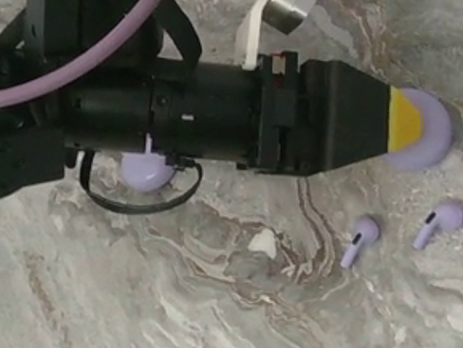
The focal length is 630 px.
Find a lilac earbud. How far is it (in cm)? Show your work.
Pixel: (449, 215)
Endpoints: (418, 232), (462, 208)
Span in the image = sqrt((462 - 418)^2 + (232 - 208)^2) = 50 px
Actual span: about 2.7 cm
Distance from the camera = focal length * actual span / span in the image = 630 * 2.7 / 50 = 34.0 cm
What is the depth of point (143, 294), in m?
0.446
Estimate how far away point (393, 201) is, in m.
0.378
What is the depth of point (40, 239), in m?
0.537
